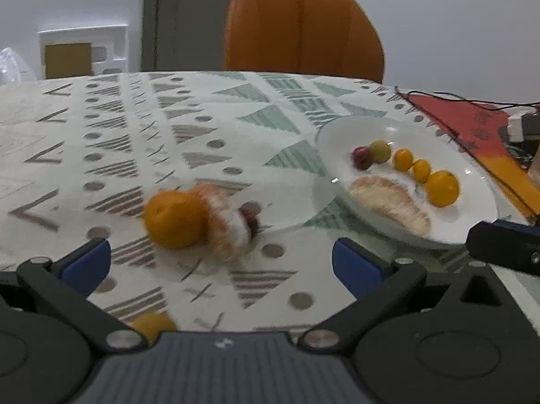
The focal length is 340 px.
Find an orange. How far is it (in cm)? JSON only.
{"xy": [175, 217], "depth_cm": 22.0}
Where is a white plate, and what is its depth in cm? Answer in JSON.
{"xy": [346, 133], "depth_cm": 34.5}
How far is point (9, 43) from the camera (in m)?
1.370
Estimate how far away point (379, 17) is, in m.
1.172
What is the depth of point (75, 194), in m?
0.254
